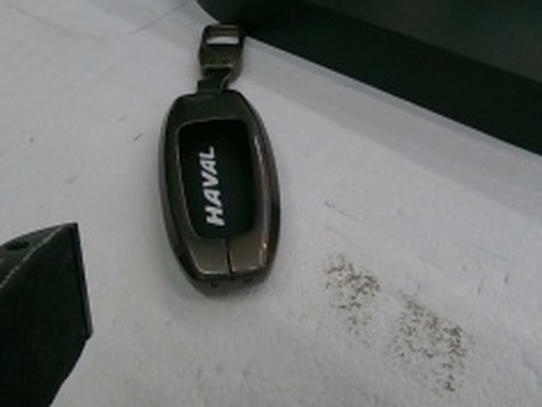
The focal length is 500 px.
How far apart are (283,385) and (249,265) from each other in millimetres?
36

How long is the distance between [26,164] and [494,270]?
0.178m

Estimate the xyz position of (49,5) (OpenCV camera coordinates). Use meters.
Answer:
(-0.122, -0.109, 0.277)

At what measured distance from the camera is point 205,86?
21.2cm

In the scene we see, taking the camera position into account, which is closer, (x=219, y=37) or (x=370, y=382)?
(x=370, y=382)

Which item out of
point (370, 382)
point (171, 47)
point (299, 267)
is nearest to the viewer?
point (370, 382)

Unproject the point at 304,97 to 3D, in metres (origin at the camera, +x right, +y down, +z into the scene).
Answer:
(0.015, -0.047, 0.223)

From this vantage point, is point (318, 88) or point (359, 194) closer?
point (359, 194)

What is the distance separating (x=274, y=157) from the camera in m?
0.184

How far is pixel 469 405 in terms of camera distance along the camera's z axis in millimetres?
136

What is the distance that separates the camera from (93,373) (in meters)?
0.143

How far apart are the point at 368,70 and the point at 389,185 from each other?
0.203ft

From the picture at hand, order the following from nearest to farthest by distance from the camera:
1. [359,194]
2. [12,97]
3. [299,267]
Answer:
[299,267] < [359,194] < [12,97]

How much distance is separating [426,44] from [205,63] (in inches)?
3.76

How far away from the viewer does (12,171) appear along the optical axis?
0.641 ft

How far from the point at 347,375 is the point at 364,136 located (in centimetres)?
10.1

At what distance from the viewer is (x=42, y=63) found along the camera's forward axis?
0.242m

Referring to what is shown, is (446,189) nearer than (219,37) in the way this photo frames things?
Yes

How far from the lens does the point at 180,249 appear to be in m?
0.157

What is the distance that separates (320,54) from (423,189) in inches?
3.37

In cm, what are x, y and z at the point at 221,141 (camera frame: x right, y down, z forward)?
(-1.8, -2.3, 18.5)

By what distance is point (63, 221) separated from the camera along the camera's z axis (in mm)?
179

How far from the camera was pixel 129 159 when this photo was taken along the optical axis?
0.652 ft
